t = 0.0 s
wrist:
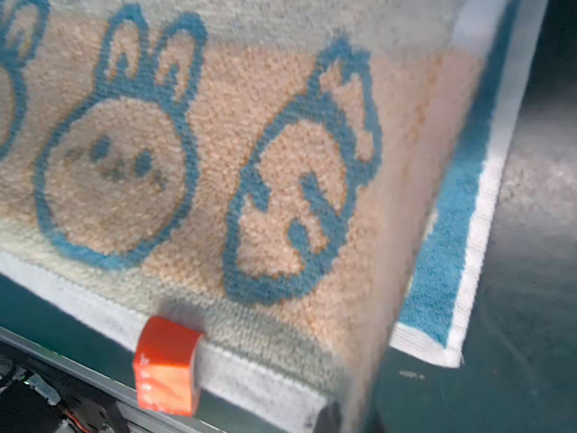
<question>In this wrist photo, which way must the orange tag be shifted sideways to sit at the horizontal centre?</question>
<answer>right</answer>
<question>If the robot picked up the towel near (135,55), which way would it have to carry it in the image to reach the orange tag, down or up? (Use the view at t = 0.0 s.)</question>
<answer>down</answer>
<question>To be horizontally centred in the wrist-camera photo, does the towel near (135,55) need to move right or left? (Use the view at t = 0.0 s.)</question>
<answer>right</answer>
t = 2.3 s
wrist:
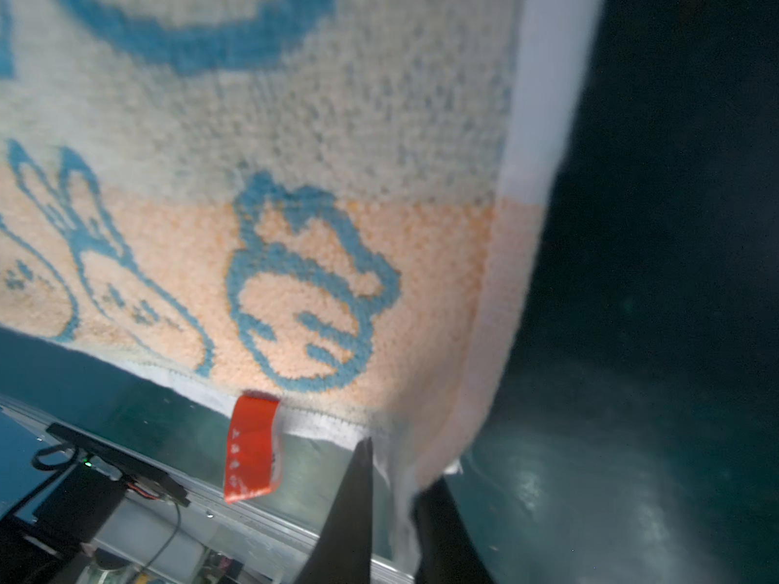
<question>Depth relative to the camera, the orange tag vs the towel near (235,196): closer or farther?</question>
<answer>farther</answer>
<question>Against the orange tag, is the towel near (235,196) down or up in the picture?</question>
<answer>up</answer>
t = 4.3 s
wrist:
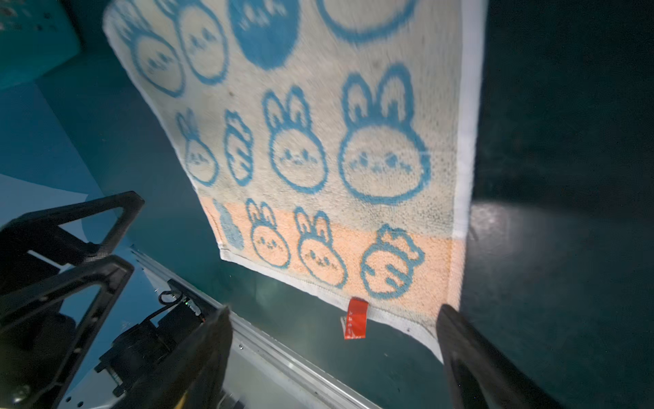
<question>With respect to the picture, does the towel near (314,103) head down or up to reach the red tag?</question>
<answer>down</answer>
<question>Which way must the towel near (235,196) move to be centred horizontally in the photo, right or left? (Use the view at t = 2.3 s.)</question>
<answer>right</answer>
